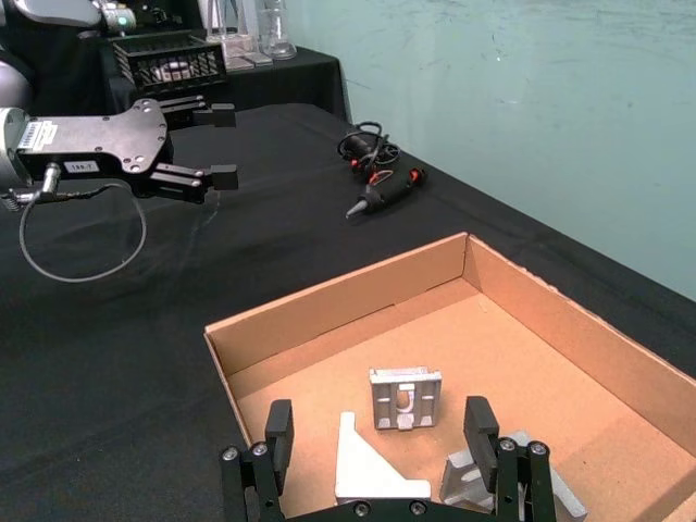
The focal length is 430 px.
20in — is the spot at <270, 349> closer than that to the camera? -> yes
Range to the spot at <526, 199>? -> ~30.9in
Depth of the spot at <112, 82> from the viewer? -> ~42.5in
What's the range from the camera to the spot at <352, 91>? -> ~48.6in
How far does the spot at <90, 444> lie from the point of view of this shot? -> ~9.4in
